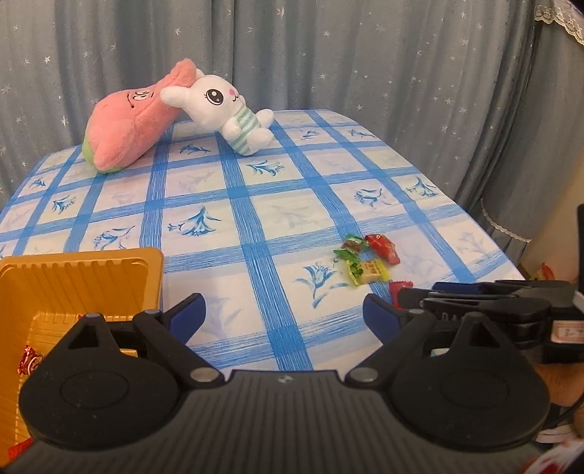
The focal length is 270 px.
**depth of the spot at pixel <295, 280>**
273 mm

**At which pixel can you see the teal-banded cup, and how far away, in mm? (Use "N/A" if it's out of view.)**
N/A

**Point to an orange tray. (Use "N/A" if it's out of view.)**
<82, 275>

